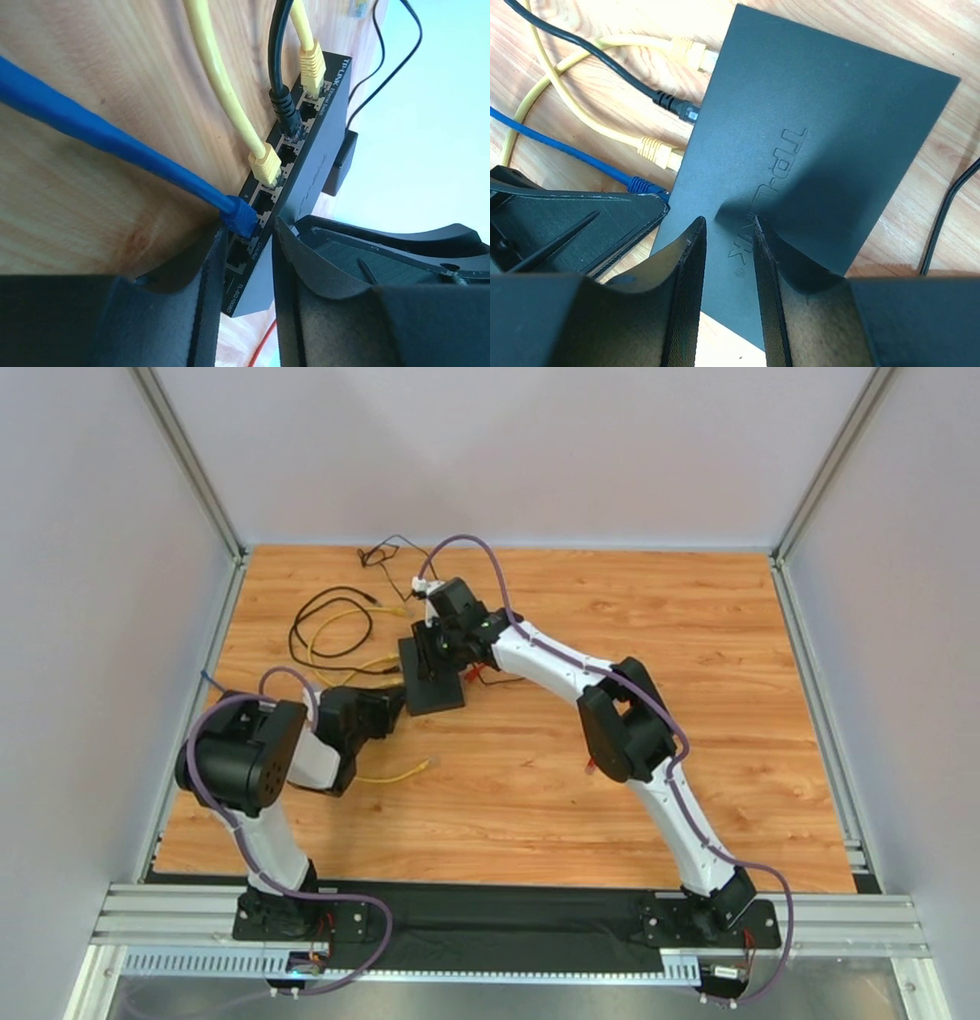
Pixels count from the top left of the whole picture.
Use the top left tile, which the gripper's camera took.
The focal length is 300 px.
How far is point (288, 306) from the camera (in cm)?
8.0
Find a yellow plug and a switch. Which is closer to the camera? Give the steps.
Yellow plug: pixel (264, 164), depth ~ 13.5 cm
Switch: pixel (303, 191), depth ~ 17.7 cm
Depths: 13.5 < 17.7
Answer: yellow plug
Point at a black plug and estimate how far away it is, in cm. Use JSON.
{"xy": [285, 107], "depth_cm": 13.8}
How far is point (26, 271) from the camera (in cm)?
6.6
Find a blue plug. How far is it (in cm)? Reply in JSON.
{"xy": [240, 216], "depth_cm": 12.7}
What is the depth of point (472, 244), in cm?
19.6
